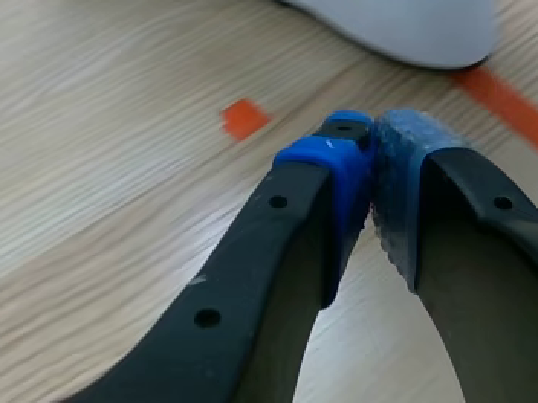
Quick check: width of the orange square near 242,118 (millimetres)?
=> about 20 millimetres
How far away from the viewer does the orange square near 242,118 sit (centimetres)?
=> about 27.5 centimetres
